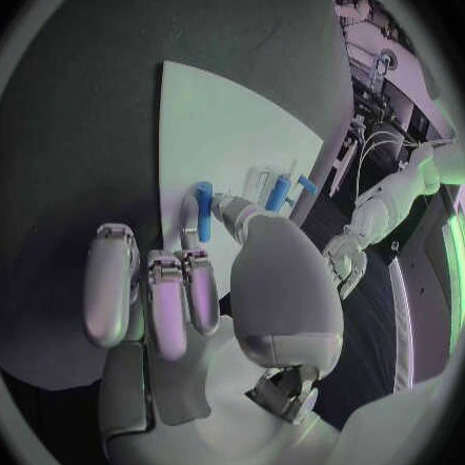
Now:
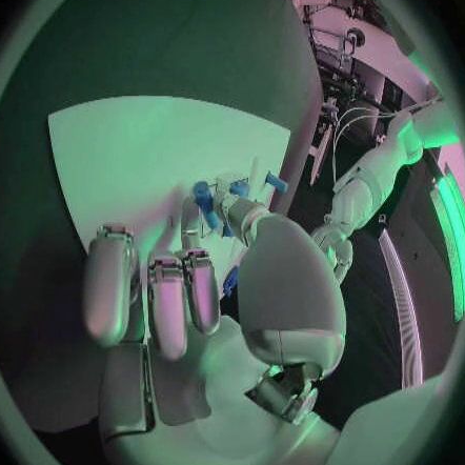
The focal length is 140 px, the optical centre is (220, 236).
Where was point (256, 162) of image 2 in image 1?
[293, 162]
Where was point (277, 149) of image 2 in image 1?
[310, 155]
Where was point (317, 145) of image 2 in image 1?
[340, 159]
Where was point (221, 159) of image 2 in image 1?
[271, 152]
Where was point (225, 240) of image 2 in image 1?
hidden
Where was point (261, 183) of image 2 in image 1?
[295, 182]
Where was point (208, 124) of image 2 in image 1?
[269, 120]
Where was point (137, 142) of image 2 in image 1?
[220, 116]
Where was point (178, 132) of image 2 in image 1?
[248, 119]
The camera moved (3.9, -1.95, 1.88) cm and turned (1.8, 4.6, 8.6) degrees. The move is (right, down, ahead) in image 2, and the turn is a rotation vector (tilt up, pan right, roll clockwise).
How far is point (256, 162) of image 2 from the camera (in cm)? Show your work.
In image 1: (293, 162)
Lens distortion: too large to triangulate
Depth by eye ≈ 21.7 cm
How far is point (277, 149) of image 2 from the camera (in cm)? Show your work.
In image 1: (310, 155)
Lens distortion: too large to triangulate
Depth by eye ≈ 26.3 cm
